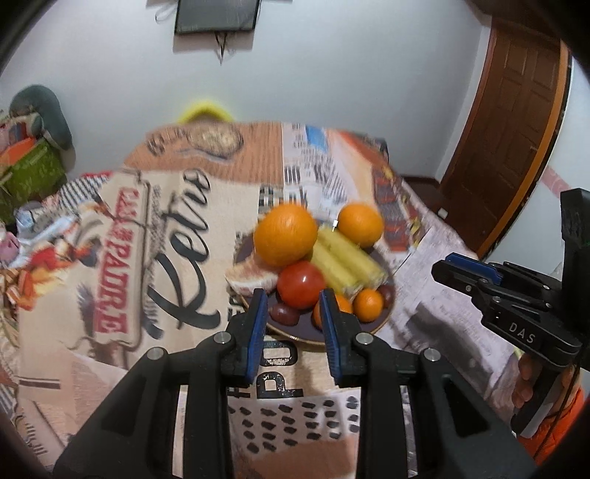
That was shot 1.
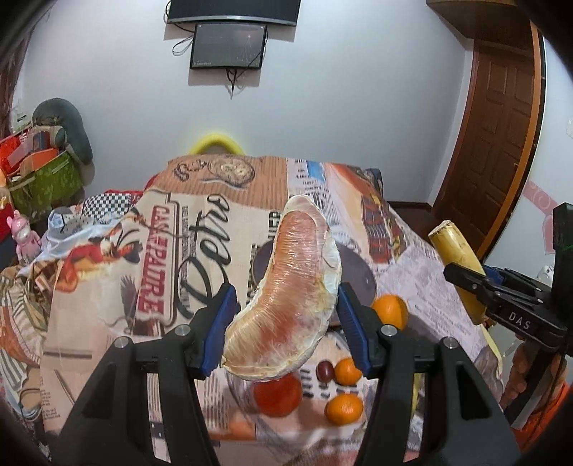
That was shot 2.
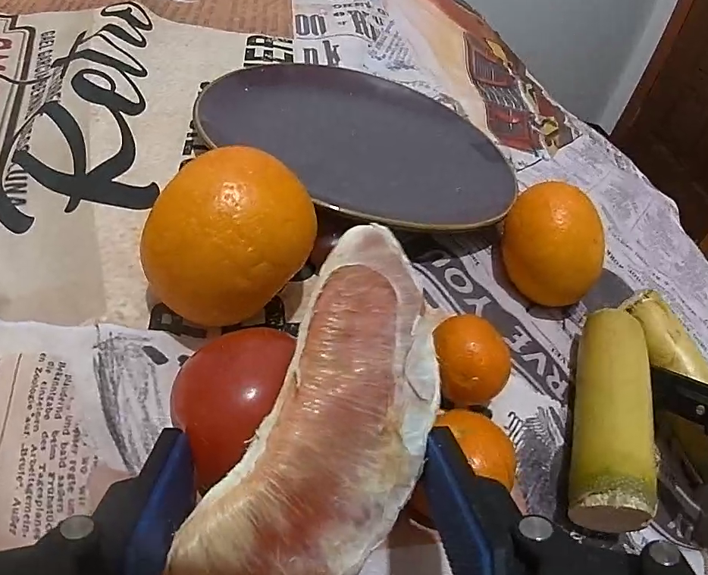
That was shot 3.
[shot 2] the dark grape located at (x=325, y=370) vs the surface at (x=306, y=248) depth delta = 8.9 cm
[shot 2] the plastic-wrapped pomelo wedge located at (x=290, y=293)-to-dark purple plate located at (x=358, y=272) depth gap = 24.5 cm
